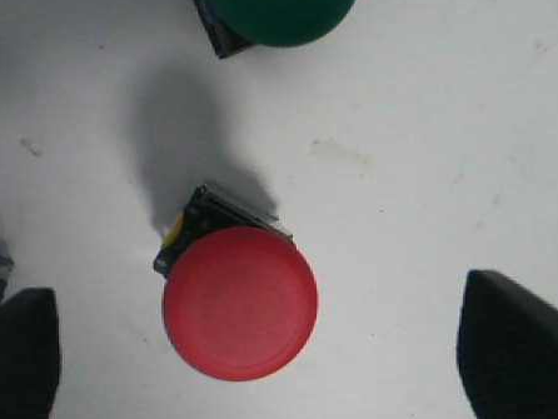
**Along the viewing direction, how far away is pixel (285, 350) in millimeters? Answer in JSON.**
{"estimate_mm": 162}

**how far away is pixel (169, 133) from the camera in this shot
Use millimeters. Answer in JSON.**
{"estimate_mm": 224}

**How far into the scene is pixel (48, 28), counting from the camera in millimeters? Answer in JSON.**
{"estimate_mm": 211}

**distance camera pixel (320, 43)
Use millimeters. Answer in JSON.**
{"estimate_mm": 225}

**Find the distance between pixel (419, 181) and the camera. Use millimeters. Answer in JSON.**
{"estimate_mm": 240}

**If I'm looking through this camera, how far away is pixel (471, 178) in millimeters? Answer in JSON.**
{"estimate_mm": 243}

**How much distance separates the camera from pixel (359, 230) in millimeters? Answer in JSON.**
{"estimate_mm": 240}

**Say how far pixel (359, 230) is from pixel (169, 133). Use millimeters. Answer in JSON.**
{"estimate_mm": 82}

